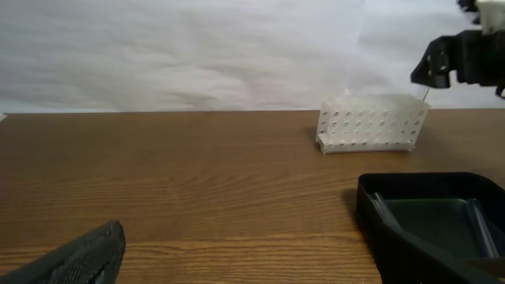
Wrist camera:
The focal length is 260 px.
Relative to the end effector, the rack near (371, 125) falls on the right.
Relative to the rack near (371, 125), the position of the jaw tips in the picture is lower.
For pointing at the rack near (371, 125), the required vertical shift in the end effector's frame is down.
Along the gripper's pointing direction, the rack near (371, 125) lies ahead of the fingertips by 35.5 centimeters.
